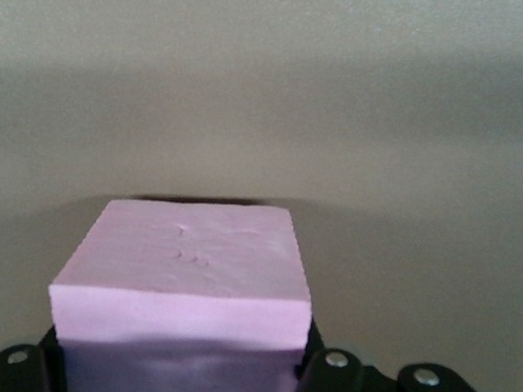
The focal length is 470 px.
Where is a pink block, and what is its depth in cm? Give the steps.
Position in the image: (181, 300)
Endpoints: (53, 317), (310, 317)
Apparent size = 310 - 53 = 257 px
Real size ≈ 6.4 cm
Depth = focal length × real size / apparent size = 470 × 6.4 / 257 = 11.7 cm
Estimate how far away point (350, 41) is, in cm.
16.5
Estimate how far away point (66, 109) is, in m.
0.169
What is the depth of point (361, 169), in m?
0.176
